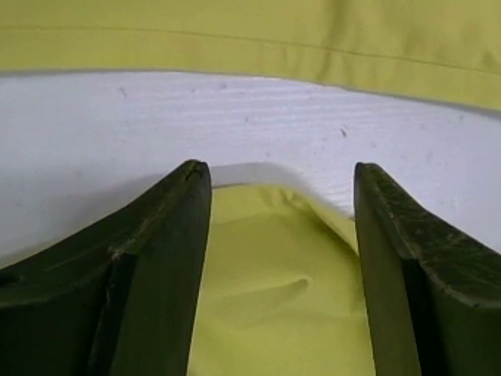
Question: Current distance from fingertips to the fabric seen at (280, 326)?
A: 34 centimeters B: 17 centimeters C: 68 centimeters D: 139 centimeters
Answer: B: 17 centimeters

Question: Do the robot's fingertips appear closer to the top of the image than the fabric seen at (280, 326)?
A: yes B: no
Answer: A: yes

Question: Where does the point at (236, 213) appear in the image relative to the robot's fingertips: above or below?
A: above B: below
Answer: B: below

